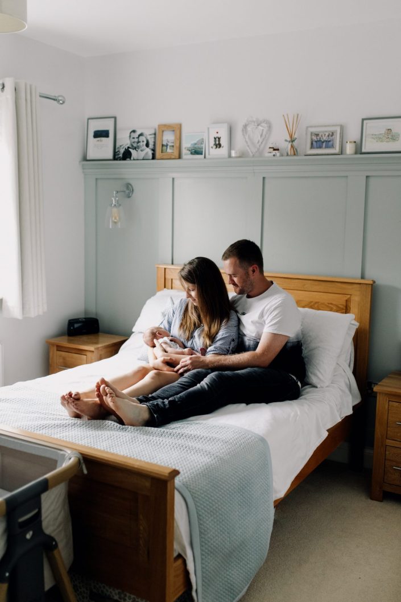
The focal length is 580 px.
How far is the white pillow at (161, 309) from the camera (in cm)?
356.4
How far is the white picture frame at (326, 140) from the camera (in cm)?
326.6
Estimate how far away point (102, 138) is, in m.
3.986
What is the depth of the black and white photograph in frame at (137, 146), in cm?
387.7
